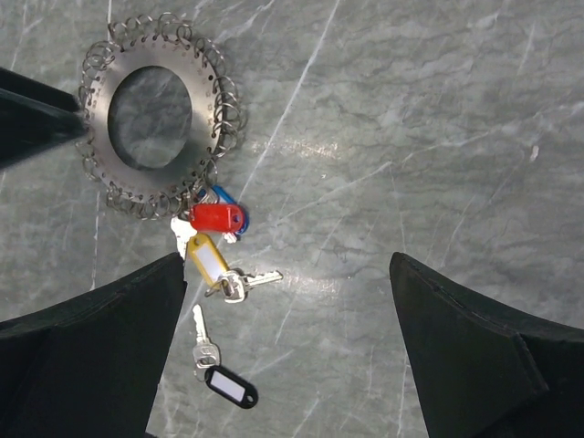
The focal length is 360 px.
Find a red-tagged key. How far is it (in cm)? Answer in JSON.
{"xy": [222, 218], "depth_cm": 27.3}
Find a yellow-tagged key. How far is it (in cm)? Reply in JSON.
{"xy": [202, 248], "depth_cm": 28.9}
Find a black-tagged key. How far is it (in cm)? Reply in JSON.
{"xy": [222, 380], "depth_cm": 28.9}
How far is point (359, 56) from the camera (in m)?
0.240
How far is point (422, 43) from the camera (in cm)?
22.6
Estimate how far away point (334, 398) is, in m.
0.261
